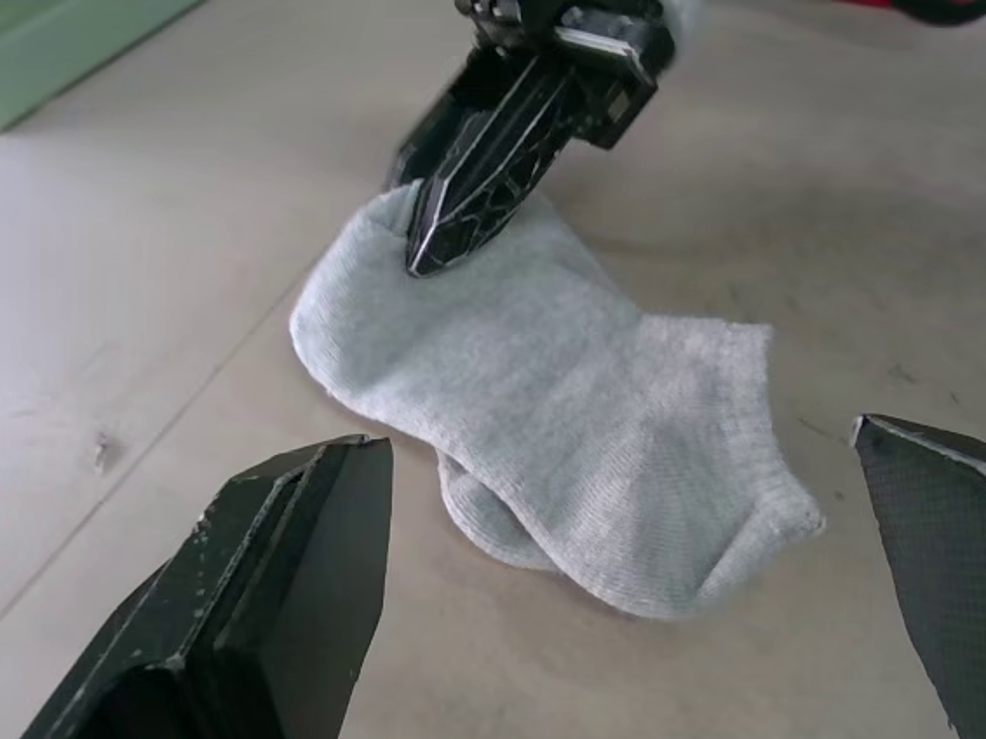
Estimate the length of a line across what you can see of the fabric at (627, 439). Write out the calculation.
True size ≈ 16.9 cm
Endpoints: (320, 265), (800, 538)
Apparent size = √((800 − 320)² + (538 − 265)²) = 552 px
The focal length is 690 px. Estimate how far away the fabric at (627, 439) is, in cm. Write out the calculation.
Depth = focal length × true size / apparent size = 690 × 16.9 / 552 = 21.1 cm
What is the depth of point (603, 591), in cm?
16.7
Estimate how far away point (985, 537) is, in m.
0.072
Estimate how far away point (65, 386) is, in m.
0.230
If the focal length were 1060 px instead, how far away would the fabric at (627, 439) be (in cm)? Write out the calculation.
Depth = focal length × true size / apparent size = 1060 × 16.9 / 552 = 32.5 cm
